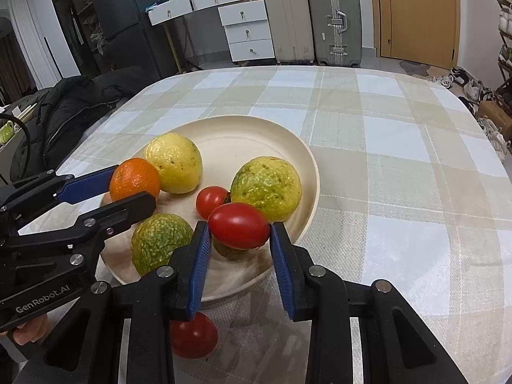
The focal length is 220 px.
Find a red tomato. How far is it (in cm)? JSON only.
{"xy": [211, 196], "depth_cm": 14.0}
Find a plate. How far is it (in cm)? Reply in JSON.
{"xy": [228, 140], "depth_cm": 21.2}
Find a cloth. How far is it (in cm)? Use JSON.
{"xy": [418, 206], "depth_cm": 12.5}
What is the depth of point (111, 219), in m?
0.109
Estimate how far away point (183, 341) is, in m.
0.085
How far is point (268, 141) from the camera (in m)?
0.195
